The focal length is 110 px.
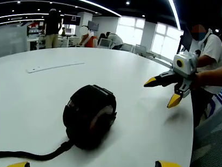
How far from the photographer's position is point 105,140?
0.181 meters

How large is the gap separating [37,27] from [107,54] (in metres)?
4.847

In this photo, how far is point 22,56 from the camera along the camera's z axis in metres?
0.604

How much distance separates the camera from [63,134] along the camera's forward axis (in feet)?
0.558

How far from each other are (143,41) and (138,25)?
3.401 ft

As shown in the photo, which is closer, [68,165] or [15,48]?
[68,165]

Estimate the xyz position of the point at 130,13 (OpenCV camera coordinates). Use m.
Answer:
(1.190, -4.068, 5.702)

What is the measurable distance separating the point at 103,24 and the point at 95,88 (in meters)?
7.834

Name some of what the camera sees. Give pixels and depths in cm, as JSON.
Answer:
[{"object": "tape measure", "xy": [89, 115], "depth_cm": 13.9}]

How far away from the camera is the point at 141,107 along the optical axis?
31.6 centimetres

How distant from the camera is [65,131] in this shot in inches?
6.92

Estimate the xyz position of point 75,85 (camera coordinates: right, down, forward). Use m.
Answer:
(-0.110, 0.004, 0.344)

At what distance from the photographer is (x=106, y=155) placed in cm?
15.3

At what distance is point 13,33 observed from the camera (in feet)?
2.298

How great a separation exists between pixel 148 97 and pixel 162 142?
7.90 inches

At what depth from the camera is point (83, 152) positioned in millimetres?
149

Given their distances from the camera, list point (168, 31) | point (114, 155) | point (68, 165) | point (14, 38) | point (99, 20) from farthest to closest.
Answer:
point (99, 20), point (168, 31), point (14, 38), point (114, 155), point (68, 165)

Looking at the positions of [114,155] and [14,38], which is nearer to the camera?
[114,155]
